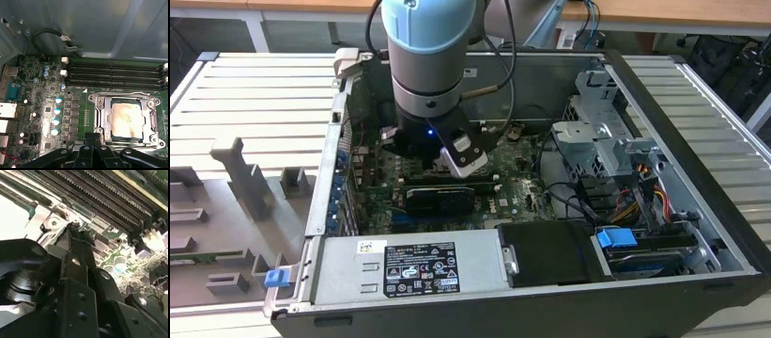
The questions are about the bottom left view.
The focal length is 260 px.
### Which has the lower depth value, pixel [118, 313] or pixel [79, 189]?
pixel [118, 313]

### Tell me the distance between the camera and pixel [1, 331]. In centimetres, please. Just the number.
7.0

### Of pixel [53, 300] and pixel [45, 222], which has the smaller depth?
pixel [53, 300]

